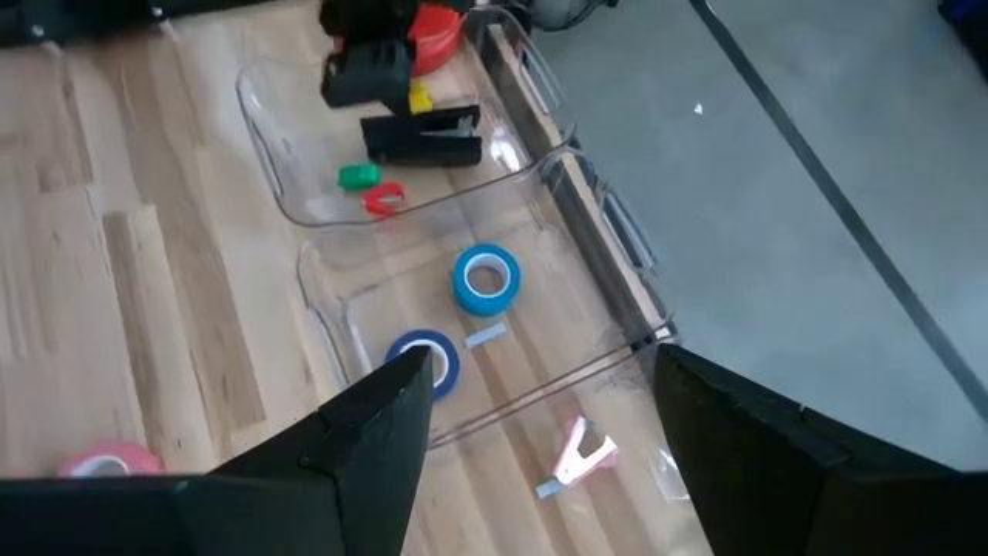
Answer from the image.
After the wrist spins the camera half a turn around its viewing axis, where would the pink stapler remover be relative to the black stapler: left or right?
left
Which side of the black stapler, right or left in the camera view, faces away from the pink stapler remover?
left
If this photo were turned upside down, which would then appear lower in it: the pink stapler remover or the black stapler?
the black stapler
